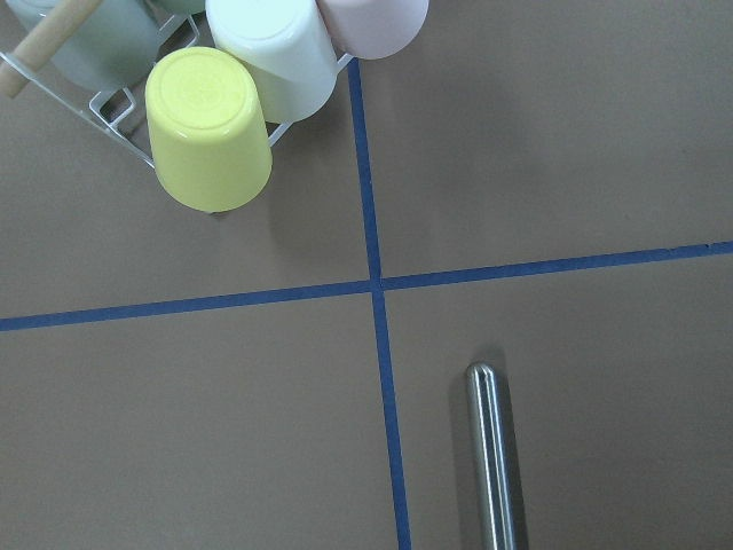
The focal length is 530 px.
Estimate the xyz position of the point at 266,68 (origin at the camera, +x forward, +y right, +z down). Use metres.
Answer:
(0.294, -0.056, -0.116)

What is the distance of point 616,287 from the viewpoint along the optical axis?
0.421 metres

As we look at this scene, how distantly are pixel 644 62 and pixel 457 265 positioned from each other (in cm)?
22.6

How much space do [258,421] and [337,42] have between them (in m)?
0.283

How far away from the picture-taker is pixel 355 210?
429mm

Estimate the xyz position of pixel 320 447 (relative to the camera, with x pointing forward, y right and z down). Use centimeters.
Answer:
(41.7, -3.7, 13.2)

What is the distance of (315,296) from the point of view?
0.425 m

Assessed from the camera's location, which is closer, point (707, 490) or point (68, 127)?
point (707, 490)

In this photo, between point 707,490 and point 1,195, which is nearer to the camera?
point 707,490

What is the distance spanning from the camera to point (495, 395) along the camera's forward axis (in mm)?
401

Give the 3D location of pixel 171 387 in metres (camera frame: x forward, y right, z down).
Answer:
(0.422, -0.155, 0.087)

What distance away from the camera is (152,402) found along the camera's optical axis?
0.421m

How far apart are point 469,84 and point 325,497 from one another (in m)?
0.349

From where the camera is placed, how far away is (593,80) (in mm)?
433

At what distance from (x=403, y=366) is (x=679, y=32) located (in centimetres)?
35.4

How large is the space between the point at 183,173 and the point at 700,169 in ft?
1.288

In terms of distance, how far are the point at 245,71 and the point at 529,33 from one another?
0.871 feet

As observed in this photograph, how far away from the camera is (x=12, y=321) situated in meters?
0.428

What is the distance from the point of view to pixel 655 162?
427 mm

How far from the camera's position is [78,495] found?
41.7 centimetres
